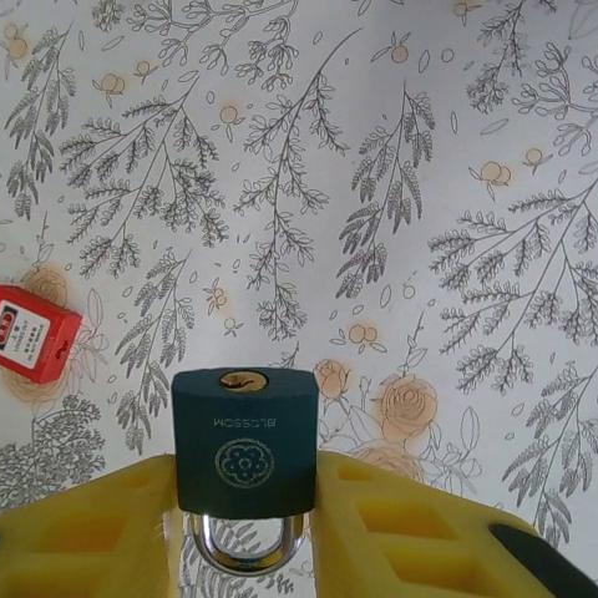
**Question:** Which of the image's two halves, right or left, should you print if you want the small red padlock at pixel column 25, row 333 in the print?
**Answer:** Left

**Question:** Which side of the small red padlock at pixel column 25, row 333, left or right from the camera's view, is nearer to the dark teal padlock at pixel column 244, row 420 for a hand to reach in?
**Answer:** Right

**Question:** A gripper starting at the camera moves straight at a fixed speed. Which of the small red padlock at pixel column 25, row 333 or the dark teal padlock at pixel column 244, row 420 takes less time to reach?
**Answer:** The dark teal padlock

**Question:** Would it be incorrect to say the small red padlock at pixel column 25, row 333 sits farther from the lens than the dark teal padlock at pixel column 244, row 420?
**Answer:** No

